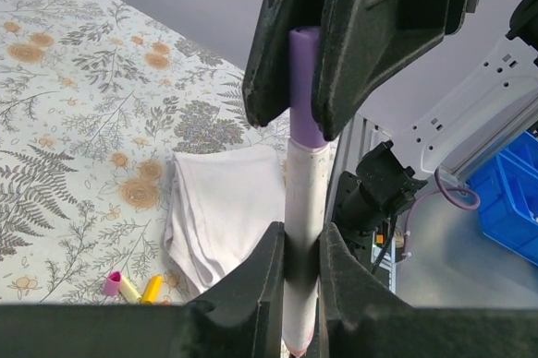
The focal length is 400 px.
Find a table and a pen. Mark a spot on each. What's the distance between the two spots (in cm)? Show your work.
Table: at (26, 137), depth ≈ 45.4 cm
Pen: at (303, 184), depth ≈ 11.7 cm
Gap across the image ≈ 32.7 cm
Depth gap = 45.4 - 11.7 = 33.7 cm
Straight-line distance = √(gap across the image² + depth gap²) = √(32.7² + 33.7²) = 47.0 cm
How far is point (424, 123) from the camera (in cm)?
49.9
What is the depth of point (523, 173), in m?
0.887
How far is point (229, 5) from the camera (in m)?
0.753
